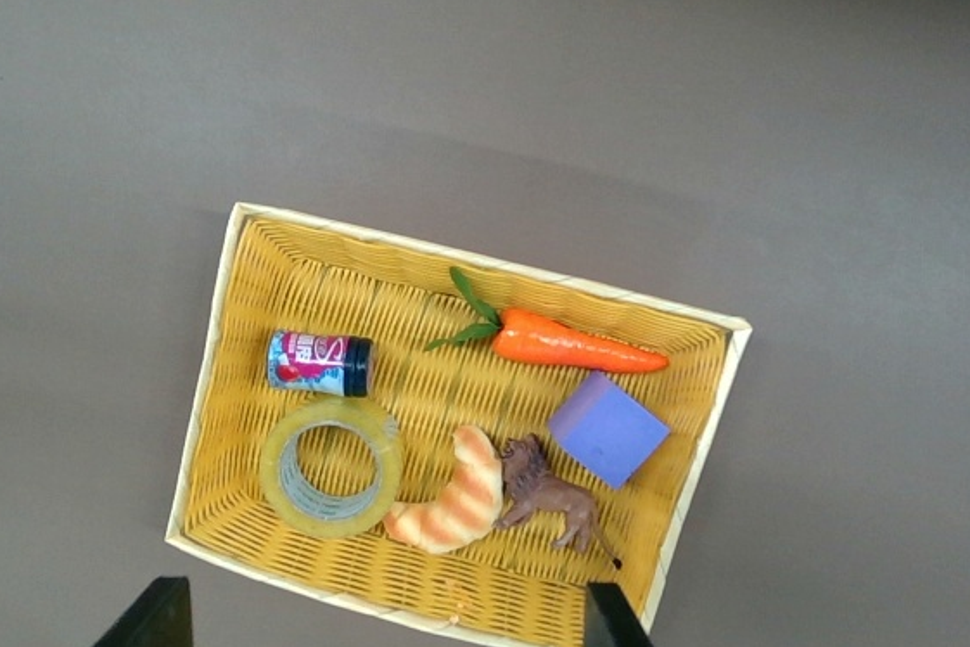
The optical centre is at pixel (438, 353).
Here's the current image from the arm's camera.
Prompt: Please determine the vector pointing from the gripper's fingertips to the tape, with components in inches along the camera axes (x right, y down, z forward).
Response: (-3.1, 2.8, 14.8)

